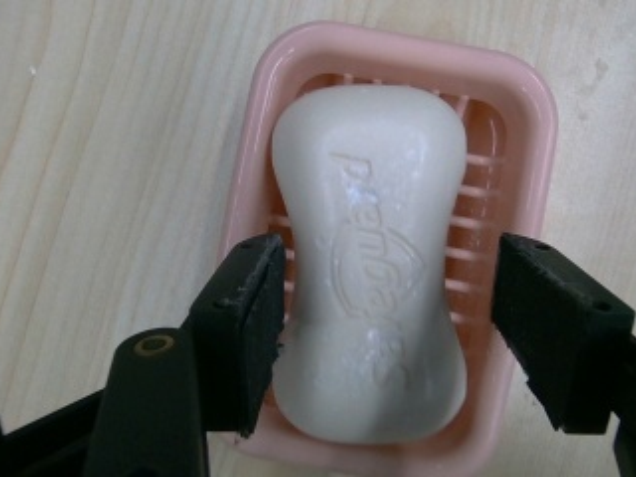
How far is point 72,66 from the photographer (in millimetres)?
158

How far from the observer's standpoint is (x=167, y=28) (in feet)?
0.506

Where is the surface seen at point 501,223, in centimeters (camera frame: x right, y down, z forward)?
(5.2, -0.4, 11.9)

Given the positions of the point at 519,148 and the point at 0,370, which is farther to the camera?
the point at 0,370

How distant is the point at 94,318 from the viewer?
159 millimetres

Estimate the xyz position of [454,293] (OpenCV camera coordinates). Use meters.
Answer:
(0.043, 0.017, 0.131)

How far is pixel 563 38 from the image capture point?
0.142m

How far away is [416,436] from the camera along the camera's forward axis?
10.8 centimetres

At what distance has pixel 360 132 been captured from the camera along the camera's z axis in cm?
10.2

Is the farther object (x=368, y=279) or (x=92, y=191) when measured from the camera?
(x=92, y=191)

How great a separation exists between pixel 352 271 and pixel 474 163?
5.7 centimetres

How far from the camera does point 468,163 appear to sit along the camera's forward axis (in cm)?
13.1

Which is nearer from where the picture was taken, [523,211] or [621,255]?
[523,211]

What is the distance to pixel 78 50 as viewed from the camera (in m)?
0.158

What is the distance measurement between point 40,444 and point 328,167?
7.3 centimetres

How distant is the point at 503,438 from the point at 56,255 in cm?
17.1
